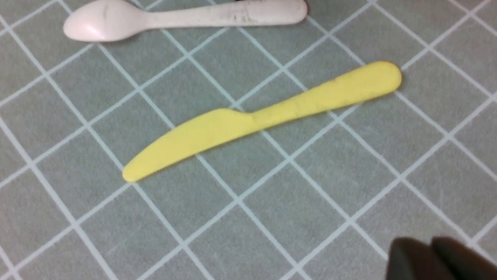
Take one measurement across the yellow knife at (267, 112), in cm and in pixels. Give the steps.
Actual span ≈ 17.2 cm
Edges: (131, 160), (397, 68)
Apparent span = √((397 − 131)² + (160 − 68)²) = 281 px
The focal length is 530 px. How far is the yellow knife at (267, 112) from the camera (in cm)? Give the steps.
Distance from the camera = focal length × actual span / apparent span = 530 × 17.2 / 281 = 32.4 cm
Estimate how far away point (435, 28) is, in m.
0.35
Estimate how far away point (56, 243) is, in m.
0.30
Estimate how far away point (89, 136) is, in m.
0.33
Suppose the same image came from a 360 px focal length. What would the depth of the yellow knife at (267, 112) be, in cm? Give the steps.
Distance from the camera = focal length × actual span / apparent span = 360 × 17.2 / 281 = 22.0 cm
